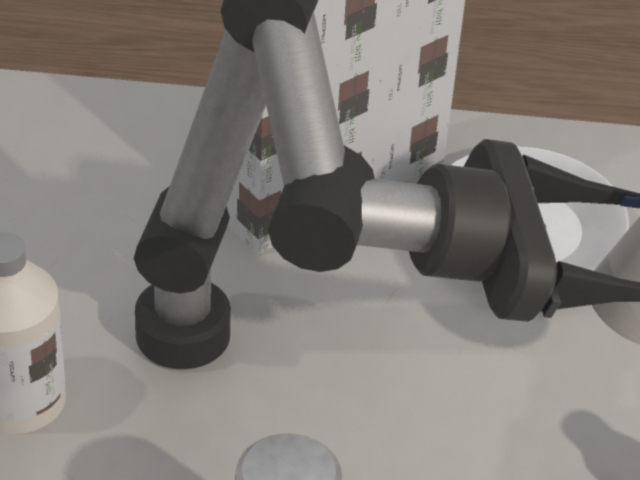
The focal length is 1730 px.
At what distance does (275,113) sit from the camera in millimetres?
1054

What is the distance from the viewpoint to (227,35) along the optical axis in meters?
1.094

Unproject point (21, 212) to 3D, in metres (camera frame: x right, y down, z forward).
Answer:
(-0.242, -0.022, 1.402)

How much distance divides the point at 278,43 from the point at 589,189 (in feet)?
0.793

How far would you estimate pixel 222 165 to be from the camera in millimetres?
1157

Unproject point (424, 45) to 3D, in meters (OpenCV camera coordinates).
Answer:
(0.082, -0.153, 1.358)

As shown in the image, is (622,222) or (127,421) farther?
(622,222)

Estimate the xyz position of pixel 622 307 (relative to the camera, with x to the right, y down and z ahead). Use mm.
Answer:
(200, 45, 1146)

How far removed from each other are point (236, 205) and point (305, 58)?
1.105ft

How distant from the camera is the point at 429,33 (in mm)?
1353

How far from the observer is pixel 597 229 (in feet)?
4.615

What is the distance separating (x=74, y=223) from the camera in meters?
1.395

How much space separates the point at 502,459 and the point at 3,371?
35.8cm

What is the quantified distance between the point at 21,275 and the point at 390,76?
0.353 meters

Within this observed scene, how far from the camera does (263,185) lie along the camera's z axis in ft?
4.365

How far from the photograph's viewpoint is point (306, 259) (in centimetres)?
105.3

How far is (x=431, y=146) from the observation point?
1.446 meters

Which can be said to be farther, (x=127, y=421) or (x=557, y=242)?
(x=557, y=242)

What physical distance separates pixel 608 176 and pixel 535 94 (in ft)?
4.809

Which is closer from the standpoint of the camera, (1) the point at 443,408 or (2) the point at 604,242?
(1) the point at 443,408

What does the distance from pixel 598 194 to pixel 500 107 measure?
68.86 inches
